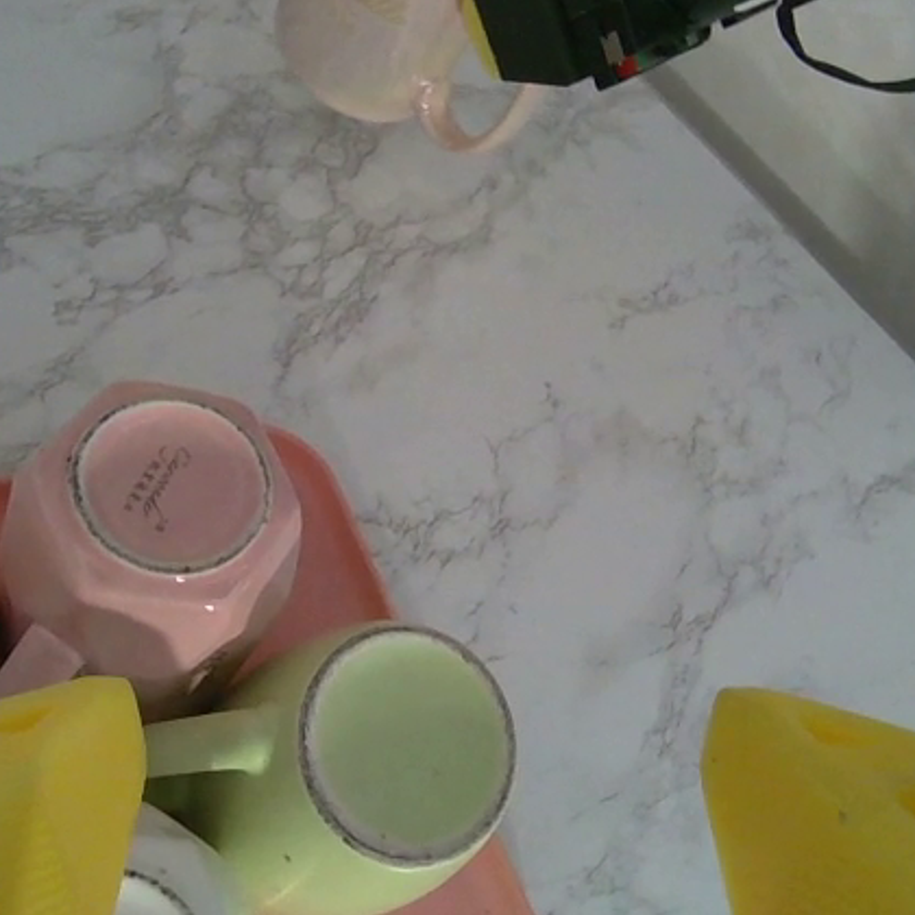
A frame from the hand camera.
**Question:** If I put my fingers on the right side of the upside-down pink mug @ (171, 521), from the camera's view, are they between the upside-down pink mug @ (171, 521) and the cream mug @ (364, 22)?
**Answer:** yes

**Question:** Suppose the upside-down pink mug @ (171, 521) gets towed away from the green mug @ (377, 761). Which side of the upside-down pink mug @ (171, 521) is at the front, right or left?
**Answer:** left

